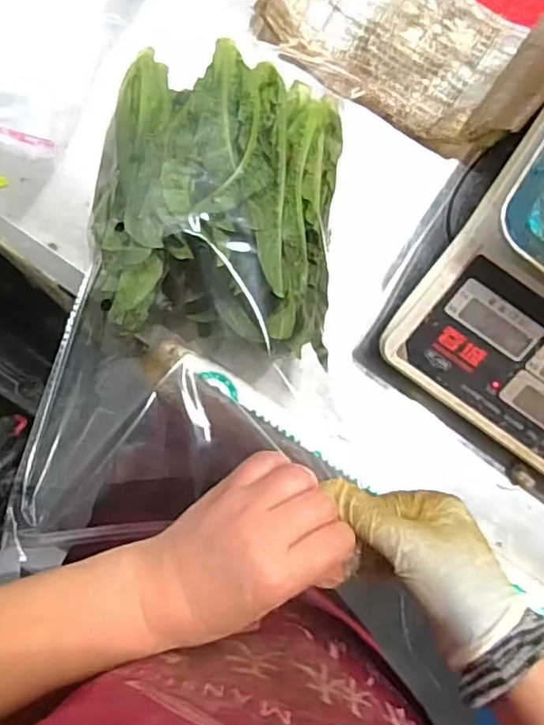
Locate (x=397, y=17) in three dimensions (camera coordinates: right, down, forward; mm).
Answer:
(107, -292, 478)

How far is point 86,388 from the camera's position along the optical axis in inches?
15.86

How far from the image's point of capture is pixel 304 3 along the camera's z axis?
46.3 cm

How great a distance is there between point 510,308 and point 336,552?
8.40 inches

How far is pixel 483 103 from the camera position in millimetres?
470

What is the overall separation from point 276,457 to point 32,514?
156 mm

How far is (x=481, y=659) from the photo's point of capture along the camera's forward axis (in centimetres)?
31.9

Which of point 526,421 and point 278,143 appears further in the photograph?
point 526,421

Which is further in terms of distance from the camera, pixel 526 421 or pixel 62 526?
pixel 526 421

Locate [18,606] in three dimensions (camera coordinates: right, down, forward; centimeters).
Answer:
(-12.7, 12.0, 31.5)

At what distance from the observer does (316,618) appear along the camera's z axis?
0.460m

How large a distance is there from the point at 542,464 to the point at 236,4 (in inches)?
17.57

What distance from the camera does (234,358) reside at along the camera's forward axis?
0.507 meters

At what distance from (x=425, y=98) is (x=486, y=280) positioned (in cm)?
17.4

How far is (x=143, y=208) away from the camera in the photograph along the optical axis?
36.1 cm

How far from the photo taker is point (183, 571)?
329mm

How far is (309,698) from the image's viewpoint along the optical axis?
32.7 centimetres

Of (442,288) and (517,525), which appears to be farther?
(517,525)

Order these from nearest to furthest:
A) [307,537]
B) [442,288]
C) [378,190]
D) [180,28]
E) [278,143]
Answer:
[307,537]
[278,143]
[442,288]
[180,28]
[378,190]

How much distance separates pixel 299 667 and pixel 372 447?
7.87 inches

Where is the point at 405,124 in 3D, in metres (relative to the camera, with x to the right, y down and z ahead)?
(0.110, -0.198, 0.479)

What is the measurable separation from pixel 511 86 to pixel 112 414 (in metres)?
0.402

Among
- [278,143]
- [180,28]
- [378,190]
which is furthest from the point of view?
[378,190]
